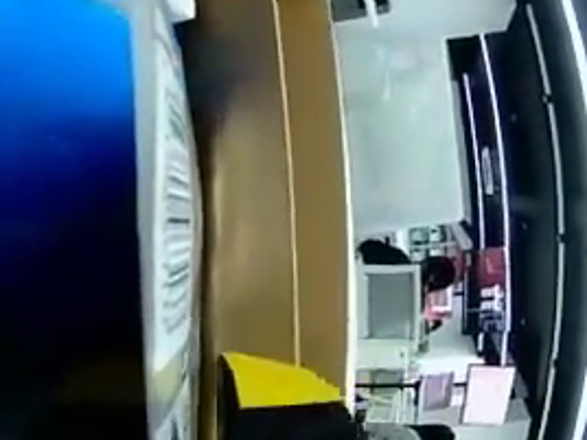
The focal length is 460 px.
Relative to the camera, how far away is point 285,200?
15.3cm

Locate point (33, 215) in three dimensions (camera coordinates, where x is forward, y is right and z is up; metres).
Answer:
(0.086, -0.054, 0.000)

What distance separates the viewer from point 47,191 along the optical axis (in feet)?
0.296

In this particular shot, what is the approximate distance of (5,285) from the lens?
0.255 ft

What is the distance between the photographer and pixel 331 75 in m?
0.301

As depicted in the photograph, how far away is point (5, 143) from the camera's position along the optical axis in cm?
7.7

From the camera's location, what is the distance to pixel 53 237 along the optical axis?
9.3 cm

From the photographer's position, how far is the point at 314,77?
0.980 feet

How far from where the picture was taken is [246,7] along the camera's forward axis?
14.8 centimetres

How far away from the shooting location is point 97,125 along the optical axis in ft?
0.359
